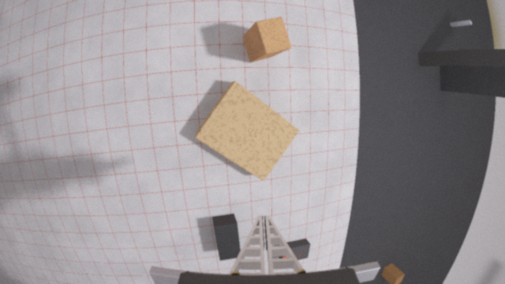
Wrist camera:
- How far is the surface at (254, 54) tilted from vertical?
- 0°
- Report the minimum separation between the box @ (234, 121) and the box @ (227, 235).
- 3 inches
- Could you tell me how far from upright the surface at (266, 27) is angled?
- 90°
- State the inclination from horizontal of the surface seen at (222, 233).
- 0°
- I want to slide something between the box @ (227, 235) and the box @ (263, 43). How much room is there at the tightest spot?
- 9 inches
